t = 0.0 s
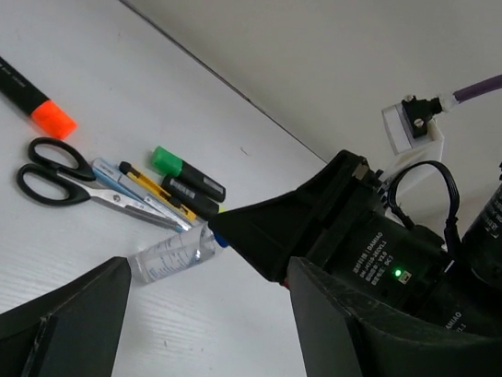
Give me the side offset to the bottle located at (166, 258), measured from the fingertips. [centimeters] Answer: left 4.2
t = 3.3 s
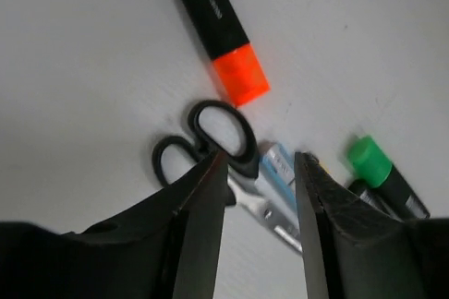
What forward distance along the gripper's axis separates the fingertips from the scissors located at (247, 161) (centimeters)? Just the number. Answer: 4.1
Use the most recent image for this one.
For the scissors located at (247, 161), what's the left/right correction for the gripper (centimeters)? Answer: left 1.1
